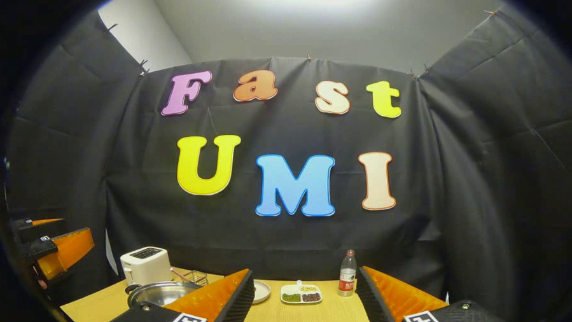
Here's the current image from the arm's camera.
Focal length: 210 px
Can you see a plastic bottle? (yes/no)
=> Yes
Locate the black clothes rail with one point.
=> Not in view
Give the depth of the spot at <384, 177> relative to the camera. Answer in cm. Round it. Say it as you would aloud.
=> Eighty-six centimetres
How far back from the lens is the white toaster? Answer in cm. Round it. Say it as you would aloud.
=> Fifty-three centimetres
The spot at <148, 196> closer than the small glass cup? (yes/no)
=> Can't see any small glass cup
Locate a small plate with one point.
=> <259, 291>
Where in the image can you see the divided dish?
=> <302, 295>
